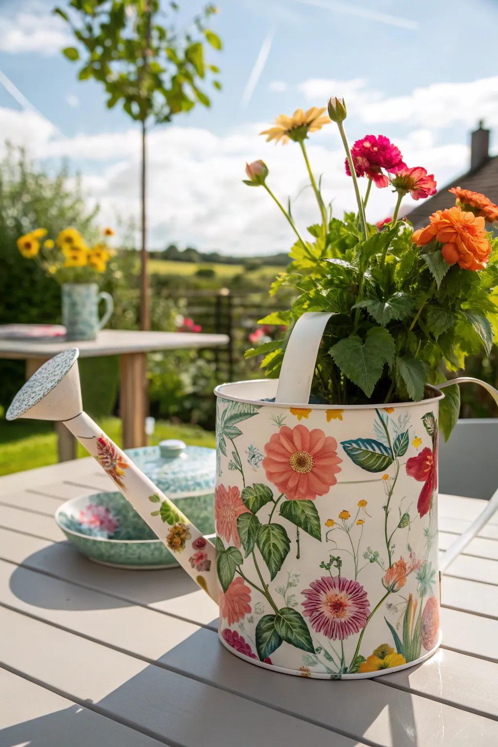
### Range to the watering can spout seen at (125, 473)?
Looking through the camera, the watering can spout seen at (125, 473) is about 35.3 in away.

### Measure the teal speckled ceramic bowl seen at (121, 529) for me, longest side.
In real life, the teal speckled ceramic bowl seen at (121, 529) is about 6.9 in long.

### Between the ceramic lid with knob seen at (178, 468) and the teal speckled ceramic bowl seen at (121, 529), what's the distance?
Going straight from the ceramic lid with knob seen at (178, 468) to the teal speckled ceramic bowl seen at (121, 529) covers 3.9 in.

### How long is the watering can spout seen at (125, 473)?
The true length of the watering can spout seen at (125, 473), not its pixel size, is 10.7 in.

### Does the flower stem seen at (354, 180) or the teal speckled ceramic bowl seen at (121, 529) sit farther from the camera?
For the flower stem seen at (354, 180) versus the teal speckled ceramic bowl seen at (121, 529), the deeper object is the teal speckled ceramic bowl.

